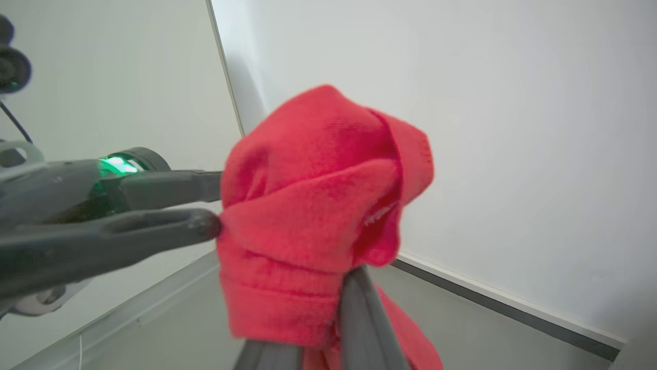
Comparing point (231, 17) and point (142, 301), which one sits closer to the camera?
point (142, 301)

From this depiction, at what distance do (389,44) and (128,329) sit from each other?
969mm

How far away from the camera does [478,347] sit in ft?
1.903

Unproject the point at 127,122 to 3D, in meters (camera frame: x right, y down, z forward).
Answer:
(-0.427, -0.174, 0.519)

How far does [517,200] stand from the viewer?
0.512 m

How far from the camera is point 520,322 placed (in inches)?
24.04

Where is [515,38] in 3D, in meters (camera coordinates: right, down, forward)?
(0.318, -0.281, 0.408)

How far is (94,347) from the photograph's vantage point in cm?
58.9

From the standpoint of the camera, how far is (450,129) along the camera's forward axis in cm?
55.1

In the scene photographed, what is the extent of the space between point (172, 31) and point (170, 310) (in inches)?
27.08

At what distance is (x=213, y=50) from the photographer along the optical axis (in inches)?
23.35

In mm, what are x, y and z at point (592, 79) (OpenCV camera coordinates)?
(407, -192, 360)

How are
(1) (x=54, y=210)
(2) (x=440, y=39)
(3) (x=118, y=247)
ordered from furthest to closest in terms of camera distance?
1. (2) (x=440, y=39)
2. (1) (x=54, y=210)
3. (3) (x=118, y=247)

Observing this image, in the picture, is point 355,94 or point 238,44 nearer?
point 355,94

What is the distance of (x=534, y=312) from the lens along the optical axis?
0.569 meters

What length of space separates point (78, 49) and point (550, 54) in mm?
837

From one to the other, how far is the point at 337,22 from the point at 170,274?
81.7 centimetres

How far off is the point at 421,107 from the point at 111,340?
37.83 inches

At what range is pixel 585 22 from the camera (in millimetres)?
338

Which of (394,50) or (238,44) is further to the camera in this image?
(238,44)

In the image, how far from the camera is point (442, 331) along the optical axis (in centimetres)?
63.4

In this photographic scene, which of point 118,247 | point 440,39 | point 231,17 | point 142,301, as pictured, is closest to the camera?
point 118,247

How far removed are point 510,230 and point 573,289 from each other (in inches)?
6.67
